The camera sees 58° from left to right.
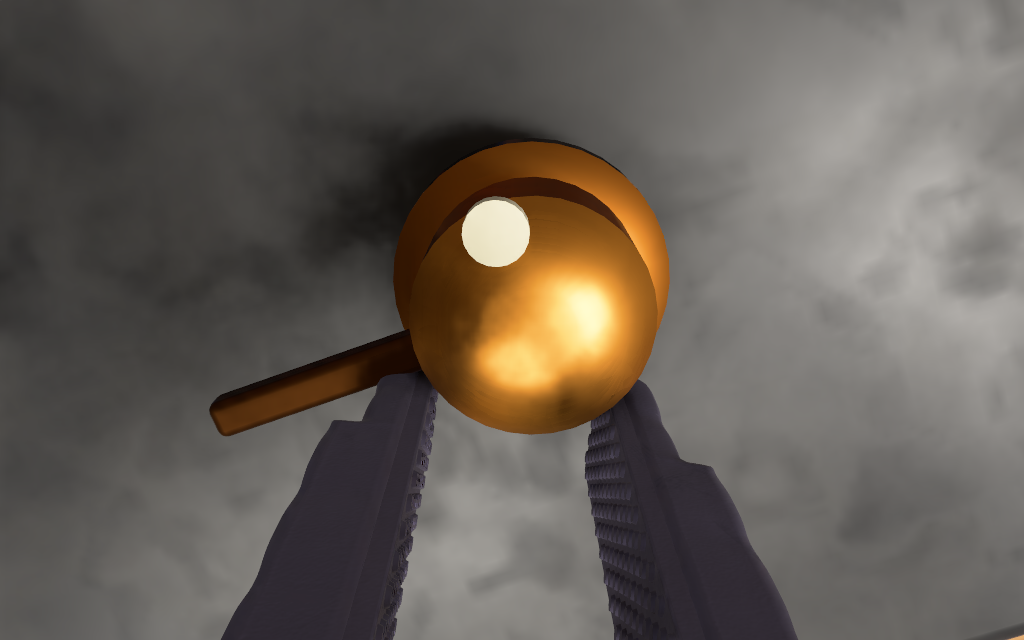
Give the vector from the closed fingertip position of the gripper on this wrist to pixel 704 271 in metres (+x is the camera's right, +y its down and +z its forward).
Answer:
(0.046, -0.033, 0.016)

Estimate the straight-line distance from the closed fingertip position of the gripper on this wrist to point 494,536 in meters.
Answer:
0.053

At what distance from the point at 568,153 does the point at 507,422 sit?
0.060 meters

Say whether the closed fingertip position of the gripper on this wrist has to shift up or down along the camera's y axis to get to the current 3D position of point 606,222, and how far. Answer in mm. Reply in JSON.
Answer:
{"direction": "up", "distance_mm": 39}

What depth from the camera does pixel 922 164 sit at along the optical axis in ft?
0.708

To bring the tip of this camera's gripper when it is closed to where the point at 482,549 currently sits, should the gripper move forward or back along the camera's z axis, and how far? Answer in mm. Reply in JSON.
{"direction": "forward", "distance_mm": 38}

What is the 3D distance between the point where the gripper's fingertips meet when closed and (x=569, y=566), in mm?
62

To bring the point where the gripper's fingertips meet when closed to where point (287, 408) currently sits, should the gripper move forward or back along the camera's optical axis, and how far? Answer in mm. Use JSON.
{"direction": "back", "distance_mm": 20}

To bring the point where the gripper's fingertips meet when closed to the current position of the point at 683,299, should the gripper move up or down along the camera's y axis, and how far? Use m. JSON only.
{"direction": "up", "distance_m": 0.026}

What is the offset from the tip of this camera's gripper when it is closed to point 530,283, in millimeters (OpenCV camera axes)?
(3, -27, -40)

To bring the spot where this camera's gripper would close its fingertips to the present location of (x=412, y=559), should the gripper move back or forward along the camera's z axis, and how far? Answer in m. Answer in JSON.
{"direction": "forward", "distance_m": 0.040}

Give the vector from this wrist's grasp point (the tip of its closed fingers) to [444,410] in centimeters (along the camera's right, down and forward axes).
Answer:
(-1.8, 0.2, 2.7)

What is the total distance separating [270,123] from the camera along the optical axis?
0.214 metres

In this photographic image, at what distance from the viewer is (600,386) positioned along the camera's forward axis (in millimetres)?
174

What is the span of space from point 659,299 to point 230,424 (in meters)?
0.096

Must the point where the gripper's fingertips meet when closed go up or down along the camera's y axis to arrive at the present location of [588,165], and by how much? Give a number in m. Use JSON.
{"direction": "up", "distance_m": 0.054}

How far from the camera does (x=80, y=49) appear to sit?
0.689 feet

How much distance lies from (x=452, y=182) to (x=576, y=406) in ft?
0.188

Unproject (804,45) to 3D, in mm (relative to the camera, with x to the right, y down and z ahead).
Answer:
(66, -62, 208)

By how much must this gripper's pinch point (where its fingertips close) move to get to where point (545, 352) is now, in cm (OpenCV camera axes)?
(0.6, -1.5, -3.7)
